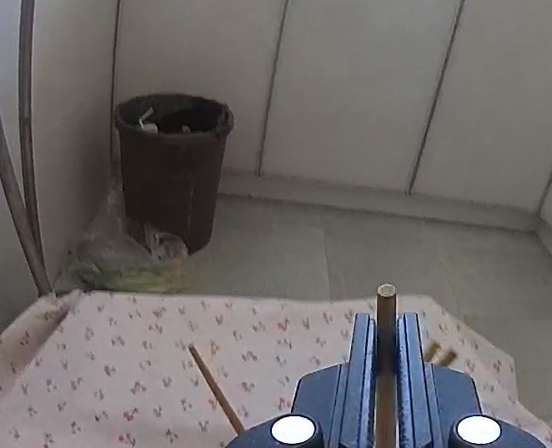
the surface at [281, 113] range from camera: 123 centimeters
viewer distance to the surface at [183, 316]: 60 centimeters
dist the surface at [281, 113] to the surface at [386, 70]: 27 centimeters
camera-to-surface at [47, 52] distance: 81 centimeters
